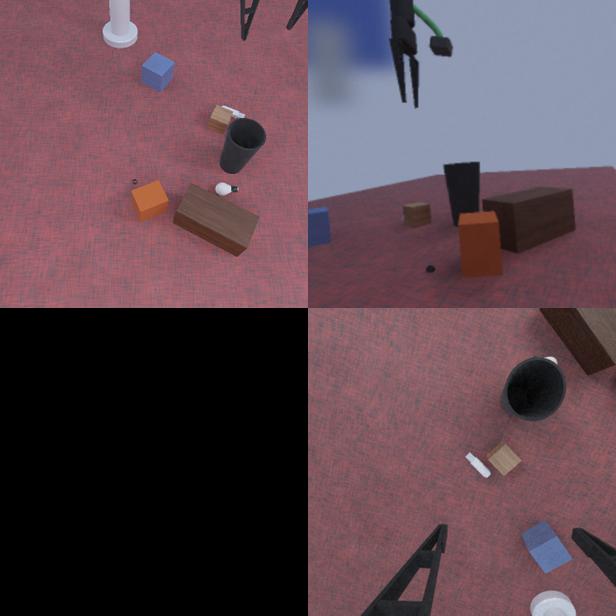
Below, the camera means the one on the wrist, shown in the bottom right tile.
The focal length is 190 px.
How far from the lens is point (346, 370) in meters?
0.337

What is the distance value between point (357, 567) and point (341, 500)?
0.524 feet

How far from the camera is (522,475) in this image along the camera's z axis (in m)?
0.361

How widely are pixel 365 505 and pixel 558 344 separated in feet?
1.506

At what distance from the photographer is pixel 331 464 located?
0.376 metres

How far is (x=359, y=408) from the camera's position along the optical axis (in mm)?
350

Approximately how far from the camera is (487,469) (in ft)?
1.152

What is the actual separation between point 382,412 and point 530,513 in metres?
0.342

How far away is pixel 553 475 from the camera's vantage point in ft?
1.172

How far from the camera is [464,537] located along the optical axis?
0.395m

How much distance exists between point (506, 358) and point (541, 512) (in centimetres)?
29.1

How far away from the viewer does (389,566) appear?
16.57 inches

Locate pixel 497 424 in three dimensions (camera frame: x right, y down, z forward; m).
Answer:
(0.065, -0.067, 0.343)

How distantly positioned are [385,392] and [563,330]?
30.4cm

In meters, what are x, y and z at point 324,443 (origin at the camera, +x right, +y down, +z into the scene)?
(-0.263, -0.036, 0.368)

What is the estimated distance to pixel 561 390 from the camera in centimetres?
22.3

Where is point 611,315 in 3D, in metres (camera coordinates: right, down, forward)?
(0.192, -0.186, 0.243)
